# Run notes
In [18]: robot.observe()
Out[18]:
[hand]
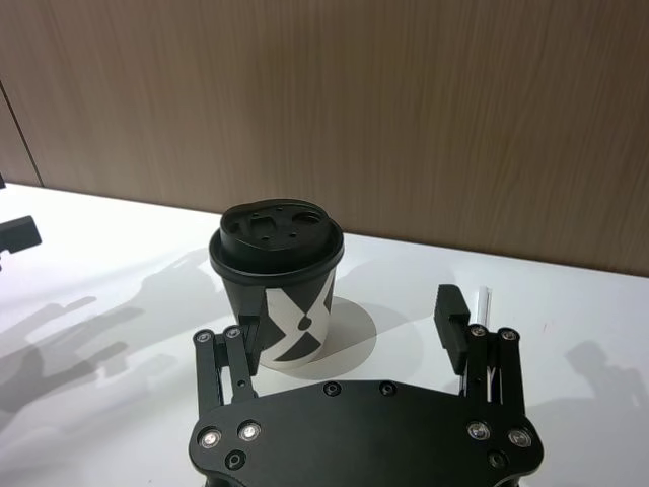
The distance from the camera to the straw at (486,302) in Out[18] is 35.5 centimeters.
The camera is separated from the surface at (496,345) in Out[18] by 14.8 centimeters.
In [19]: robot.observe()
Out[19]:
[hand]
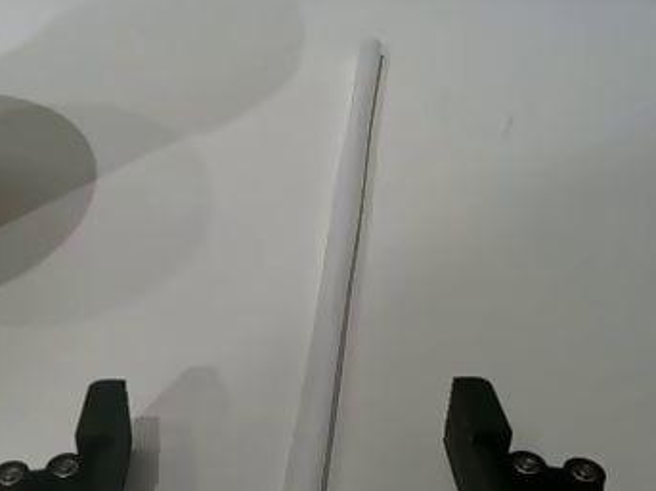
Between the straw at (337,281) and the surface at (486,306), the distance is 4.3 centimeters.
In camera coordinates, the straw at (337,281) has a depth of 21.8 centimeters.
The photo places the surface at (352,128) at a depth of 26.2 centimeters.
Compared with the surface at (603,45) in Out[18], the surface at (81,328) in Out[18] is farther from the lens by 4.7 centimeters.
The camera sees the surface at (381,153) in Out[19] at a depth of 25.6 centimeters.
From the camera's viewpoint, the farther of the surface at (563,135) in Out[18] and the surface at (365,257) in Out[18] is the surface at (365,257) in Out[18].
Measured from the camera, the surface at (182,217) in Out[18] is 51.4 centimeters away.
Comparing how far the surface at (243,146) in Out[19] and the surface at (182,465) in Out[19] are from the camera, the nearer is the surface at (182,465) in Out[19].
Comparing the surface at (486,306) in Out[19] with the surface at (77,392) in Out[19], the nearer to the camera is the surface at (77,392) in Out[19].
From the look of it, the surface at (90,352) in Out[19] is 19.0 centimeters from the camera.
